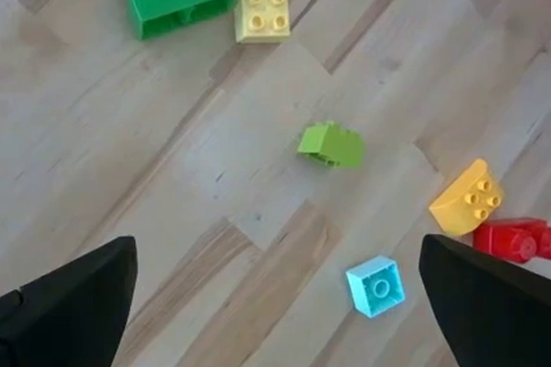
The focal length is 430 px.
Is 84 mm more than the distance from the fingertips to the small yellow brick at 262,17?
nope
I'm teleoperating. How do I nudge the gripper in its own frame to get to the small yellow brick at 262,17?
1 mm right, 59 mm up, 190 mm forward
